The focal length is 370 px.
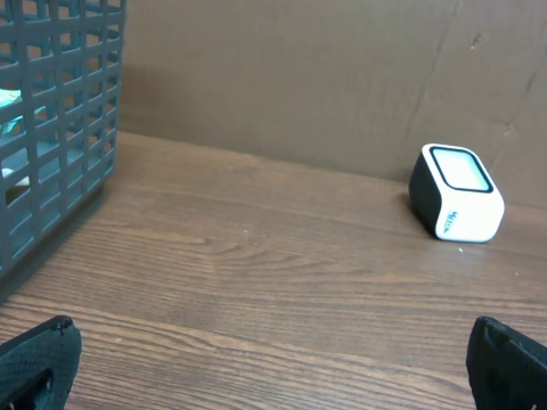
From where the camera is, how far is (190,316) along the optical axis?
0.311 meters

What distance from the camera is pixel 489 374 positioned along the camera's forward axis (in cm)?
7.3

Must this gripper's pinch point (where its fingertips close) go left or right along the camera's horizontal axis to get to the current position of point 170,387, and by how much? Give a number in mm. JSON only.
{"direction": "left", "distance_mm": 69}

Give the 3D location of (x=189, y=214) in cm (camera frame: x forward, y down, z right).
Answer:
(44.5, 1.2, -10.1)

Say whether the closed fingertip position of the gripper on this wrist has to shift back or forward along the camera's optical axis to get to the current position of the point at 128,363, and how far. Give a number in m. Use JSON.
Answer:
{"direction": "forward", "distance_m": 0.168}

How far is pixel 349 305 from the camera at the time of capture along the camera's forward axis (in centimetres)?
35.3

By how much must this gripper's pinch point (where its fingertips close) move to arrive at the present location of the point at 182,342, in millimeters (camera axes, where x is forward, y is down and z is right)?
(192, 73, -69)

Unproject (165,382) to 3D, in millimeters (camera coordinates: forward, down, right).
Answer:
(257, 124, -76)

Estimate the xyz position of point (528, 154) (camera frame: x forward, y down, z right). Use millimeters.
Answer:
(595, -81, 410)

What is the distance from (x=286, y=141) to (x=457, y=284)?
34.7 centimetres

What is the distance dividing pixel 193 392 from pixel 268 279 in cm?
13.6

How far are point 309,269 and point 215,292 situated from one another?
10.5cm

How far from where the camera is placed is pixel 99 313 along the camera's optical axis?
298mm

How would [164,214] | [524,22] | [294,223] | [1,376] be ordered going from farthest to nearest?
[524,22]
[294,223]
[164,214]
[1,376]

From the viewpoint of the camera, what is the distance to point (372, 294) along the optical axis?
1.223 ft

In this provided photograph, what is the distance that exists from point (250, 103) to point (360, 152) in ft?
0.660

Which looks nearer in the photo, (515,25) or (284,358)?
(284,358)

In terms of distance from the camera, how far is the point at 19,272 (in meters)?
0.306

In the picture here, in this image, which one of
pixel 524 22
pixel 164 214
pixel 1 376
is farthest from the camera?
pixel 524 22

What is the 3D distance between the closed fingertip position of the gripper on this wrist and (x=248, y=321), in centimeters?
23.2

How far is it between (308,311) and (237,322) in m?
0.067

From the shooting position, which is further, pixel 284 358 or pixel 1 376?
pixel 284 358

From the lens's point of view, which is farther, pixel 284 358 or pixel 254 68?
pixel 254 68

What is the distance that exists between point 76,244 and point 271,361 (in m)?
0.228

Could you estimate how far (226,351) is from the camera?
0.286 m

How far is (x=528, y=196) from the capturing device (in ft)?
2.064

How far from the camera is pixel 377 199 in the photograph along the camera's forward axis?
22.01 inches
